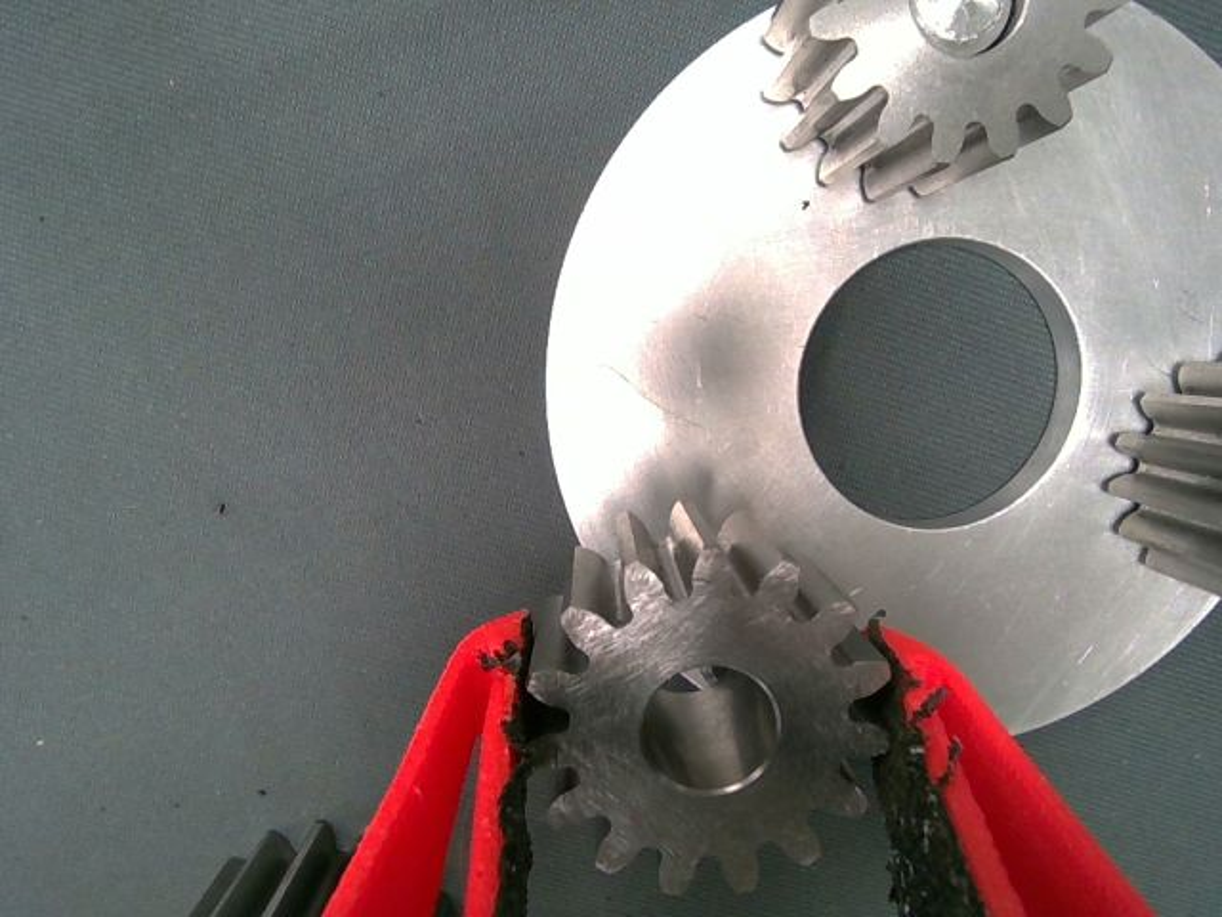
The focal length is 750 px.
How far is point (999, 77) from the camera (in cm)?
9.6
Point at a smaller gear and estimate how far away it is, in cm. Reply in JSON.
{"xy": [707, 734], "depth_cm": 8.9}
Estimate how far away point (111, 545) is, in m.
0.137
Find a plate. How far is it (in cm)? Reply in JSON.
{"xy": [707, 402], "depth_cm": 12.9}
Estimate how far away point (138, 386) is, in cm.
13.2
